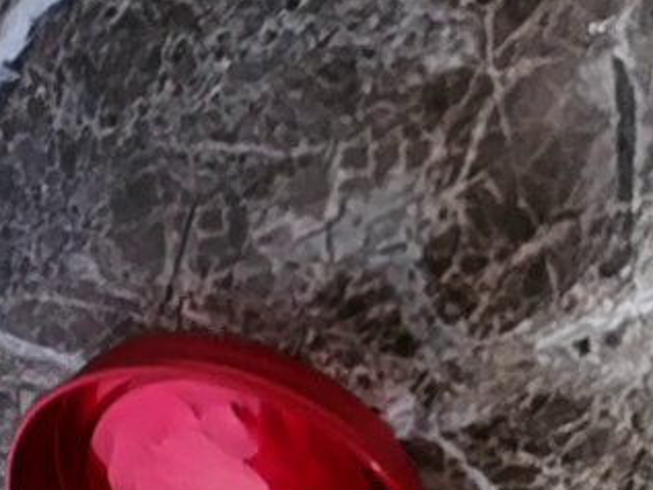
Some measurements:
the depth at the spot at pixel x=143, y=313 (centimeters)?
9.7
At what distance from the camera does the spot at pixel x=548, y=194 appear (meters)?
0.080
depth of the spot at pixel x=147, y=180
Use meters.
0.090
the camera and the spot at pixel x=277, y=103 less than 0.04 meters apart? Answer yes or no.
No
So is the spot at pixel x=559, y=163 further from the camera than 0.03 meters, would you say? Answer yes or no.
Yes
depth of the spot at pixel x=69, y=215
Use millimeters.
94
